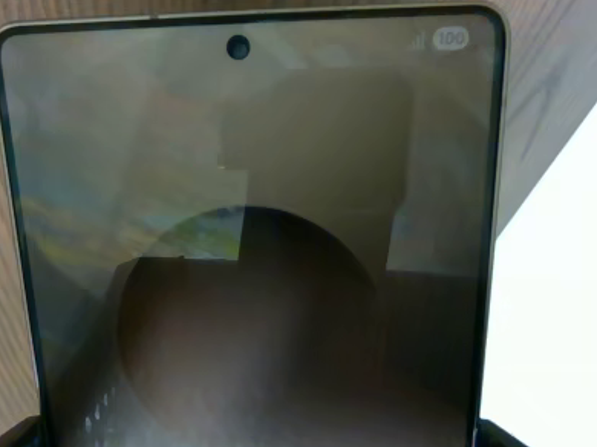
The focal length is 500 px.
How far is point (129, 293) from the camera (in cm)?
8.6
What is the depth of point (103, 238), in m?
0.084
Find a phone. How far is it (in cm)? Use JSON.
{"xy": [251, 150], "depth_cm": 7.8}
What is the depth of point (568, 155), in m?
0.455
